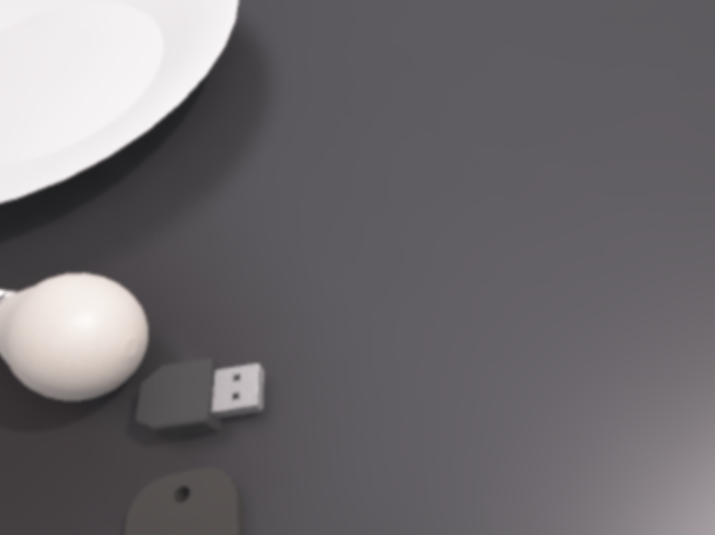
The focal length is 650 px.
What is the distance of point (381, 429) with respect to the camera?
6.58 inches

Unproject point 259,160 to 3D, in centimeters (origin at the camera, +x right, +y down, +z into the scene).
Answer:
(-3.3, -3.7, 23.3)

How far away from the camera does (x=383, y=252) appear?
0.651 feet

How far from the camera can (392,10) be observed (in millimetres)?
265

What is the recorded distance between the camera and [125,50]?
0.279 meters

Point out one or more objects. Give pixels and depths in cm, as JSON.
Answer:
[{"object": "plate", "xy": [18, 67], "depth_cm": 28.7}, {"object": "bulb", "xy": [54, 333], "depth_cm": 16.8}, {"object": "USB stick", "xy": [197, 396], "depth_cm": 17.4}]

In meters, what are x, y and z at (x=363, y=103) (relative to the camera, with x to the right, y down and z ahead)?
(0.003, -0.059, 0.238)

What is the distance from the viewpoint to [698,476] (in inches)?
5.58

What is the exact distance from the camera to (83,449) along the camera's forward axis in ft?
0.605

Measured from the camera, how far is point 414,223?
20.2cm

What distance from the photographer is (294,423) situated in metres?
0.174
